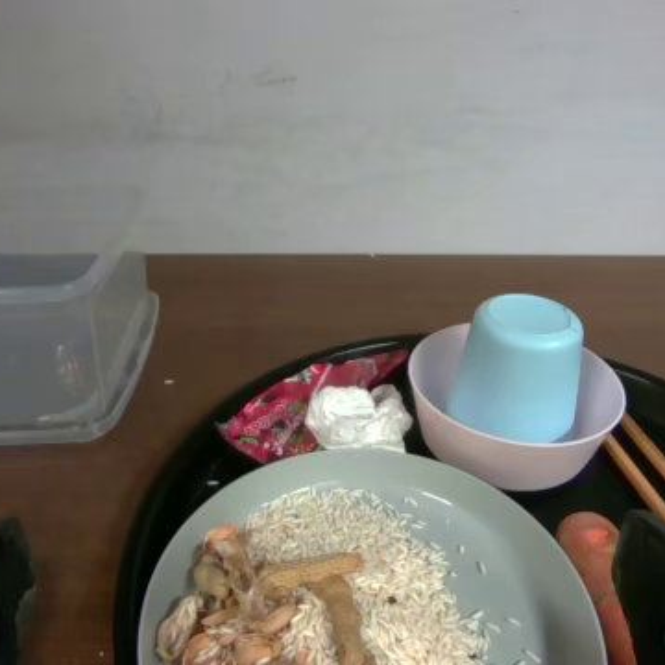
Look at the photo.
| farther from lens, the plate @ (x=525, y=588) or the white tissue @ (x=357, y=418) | the white tissue |
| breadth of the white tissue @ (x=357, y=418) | 0.036 m |
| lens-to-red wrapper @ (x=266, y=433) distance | 0.360 m |
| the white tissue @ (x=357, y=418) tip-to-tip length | 0.060 m |
